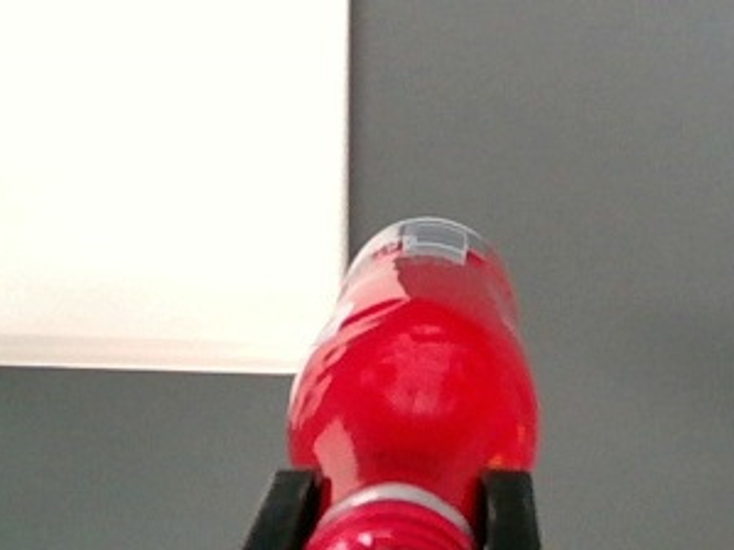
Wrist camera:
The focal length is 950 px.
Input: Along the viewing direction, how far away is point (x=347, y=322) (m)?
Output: I'd estimate 0.182 m.
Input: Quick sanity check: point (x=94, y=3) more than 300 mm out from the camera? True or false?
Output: True
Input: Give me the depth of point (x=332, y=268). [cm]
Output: It's about 57.2 cm away.
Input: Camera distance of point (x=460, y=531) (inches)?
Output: 5.1 in, roughly.
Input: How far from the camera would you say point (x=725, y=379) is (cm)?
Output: Around 57.3 cm.
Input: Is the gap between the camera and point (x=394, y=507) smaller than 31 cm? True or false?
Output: True
